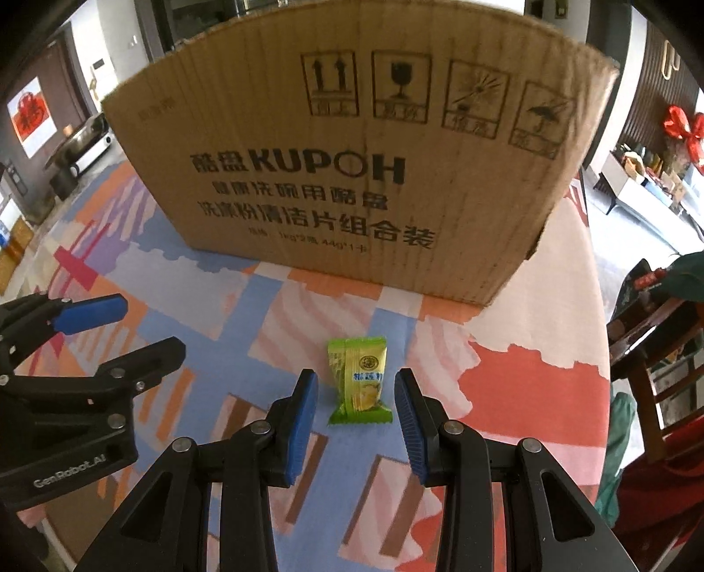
**How far is it from the surface at 161,138 over to the surface at 334,172? Use mm. No need to be exact. Number only.**
93

**Pick the nearer of the surface at 334,172 and the surface at 566,378.**
surface at 334,172

**Could you check which is nearer to the camera, the surface at 161,138 or the surface at 199,367?**
surface at 161,138

**How far away from the viewer does the surface at 164,140 sit? Use mm. No need to be exact. Number only.**
90

**What's the z-distance of the surface at 227,273 from the camera? Use mm. No need to be exact. Number only.**
177

**how far the surface at 164,140 from the surface at 566,378
Use mm. No need to be exact. Number only.**
259

